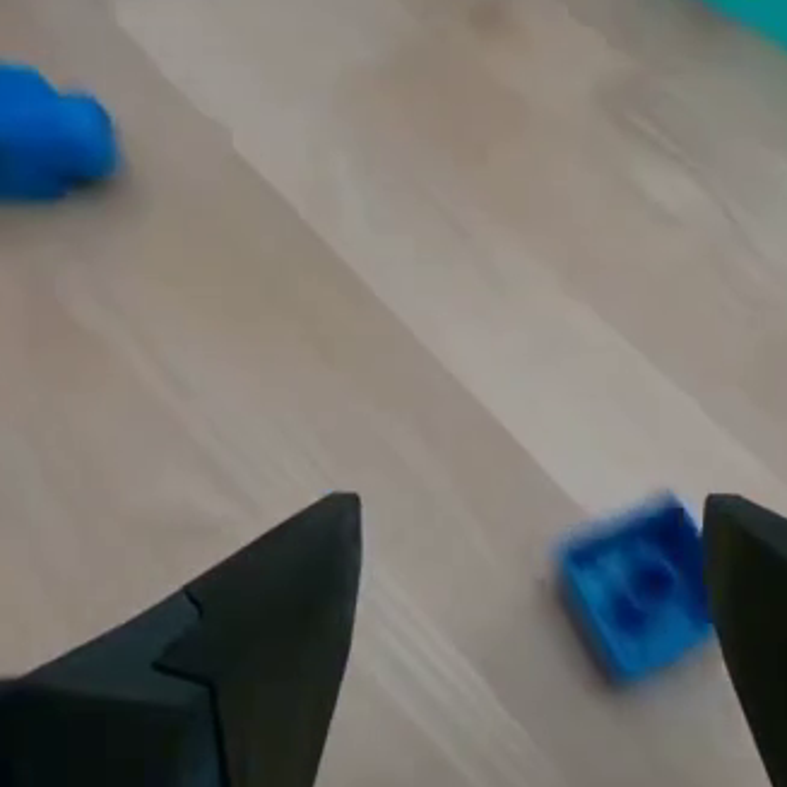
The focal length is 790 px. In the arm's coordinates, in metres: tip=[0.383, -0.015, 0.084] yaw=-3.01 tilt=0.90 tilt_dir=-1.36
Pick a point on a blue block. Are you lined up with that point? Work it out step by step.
Blue block: pixel (631, 564)
Spot straight below the gripper: (541, 659)
Error right in the image ≈ 0.021 m
Error up in the image ≈ 0.016 m
Image right, in the arm's axes = (cos(yaw), sin(yaw)) = (cos(-3.01), sin(-3.01)) = (-0.991, -0.131)
Image up, in the arm's axes = (-sin(yaw), cos(yaw)) = (0.131, -0.991)
Move = error right × image right + error up × image up = 0.021 × (-0.991, -0.131) + 0.016 × (0.131, -0.991) = (-0.019, -0.019) m
Goal = tip + move = (0.383, -0.015) + (-0.019, -0.019) = (0.364, -0.034) m
Distance to move = √((-0.019)² + (-0.019)²) = 0.027 m
Lined up (within 0.02 m)? 0.027 ≥ 0.02, so no
